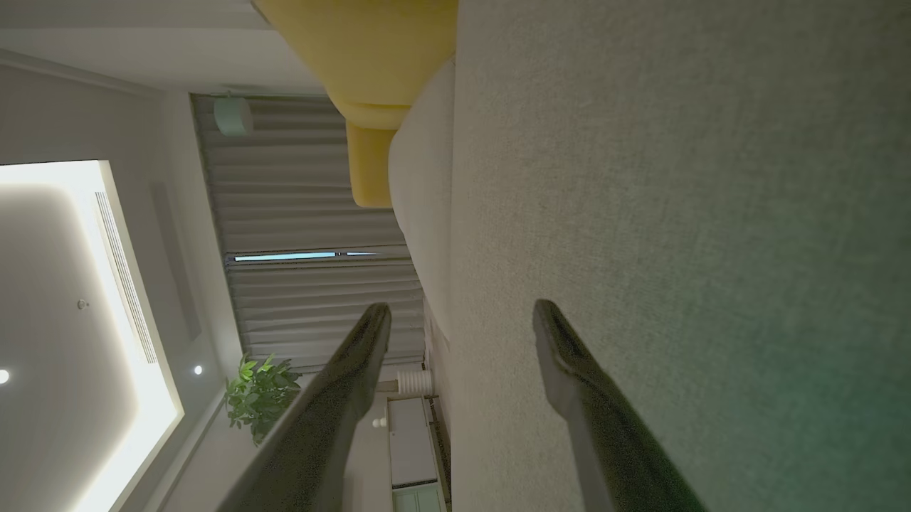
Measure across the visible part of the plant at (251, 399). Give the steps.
Actual span ~ 70.7 cm
Endpoints: (231, 427), (278, 364)
Span in the image = sqrt((278 - 231)**2 + (427 - 364)**2) = 79 px
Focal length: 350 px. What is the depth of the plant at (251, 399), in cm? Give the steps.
Distance = focal length * actual span / span in the image = 350 * 70.7 / 79 = 313.2 cm
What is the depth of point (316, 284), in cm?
386.0
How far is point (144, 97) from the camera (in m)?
2.839
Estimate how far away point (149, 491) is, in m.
2.669
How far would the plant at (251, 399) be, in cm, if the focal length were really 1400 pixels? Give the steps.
Distance = focal length * actual span / span in the image = 1400 * 70.7 / 79 = 1252.9 cm
